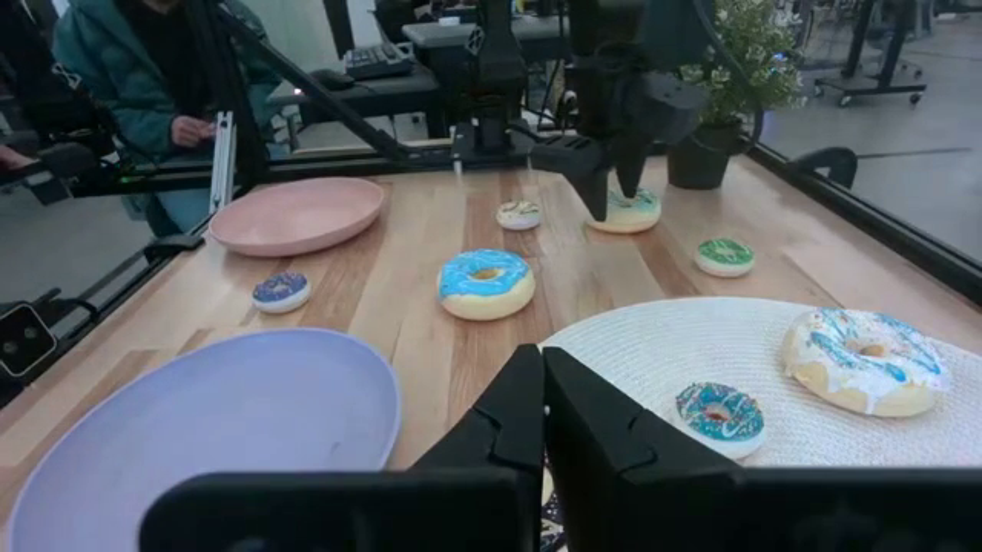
**Question:** How far would my fingertips travel in a straight line to get to the blue donut at 482,273? Tell me briefly.
**Answer:** About 12.6 inches.

**Question:** Quick check: fingertips to the tiny teal donut at 721,414, along the approach axis, how far? Tell me briefly.
**Answer:** That'd be 5.6 inches.

**Question:** For the next grasp on the tiny teal donut at 721,414, shift left or shift right? Tell me briefly.
**Answer:** Looks like right.

**Question:** by how far is the tiny teal donut at 721,414 above or below the gripper axis in the wrist cam image
Tell me briefly.
**Answer:** Looks like 4.4 inches down.

